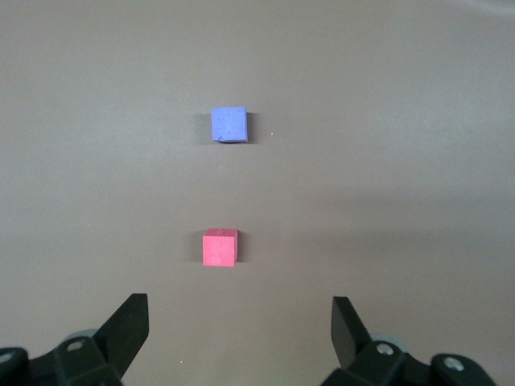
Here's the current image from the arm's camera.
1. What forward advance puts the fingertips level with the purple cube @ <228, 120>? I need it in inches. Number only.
16.3
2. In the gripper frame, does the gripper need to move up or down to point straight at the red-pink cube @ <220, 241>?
down
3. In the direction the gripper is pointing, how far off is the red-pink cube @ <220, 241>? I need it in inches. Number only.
16.6
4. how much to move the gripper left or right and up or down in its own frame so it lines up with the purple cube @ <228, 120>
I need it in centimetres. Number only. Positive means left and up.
4.8, 16.4
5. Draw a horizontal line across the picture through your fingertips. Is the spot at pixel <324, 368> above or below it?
below
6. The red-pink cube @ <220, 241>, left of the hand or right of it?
left
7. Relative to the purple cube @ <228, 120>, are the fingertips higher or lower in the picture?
lower
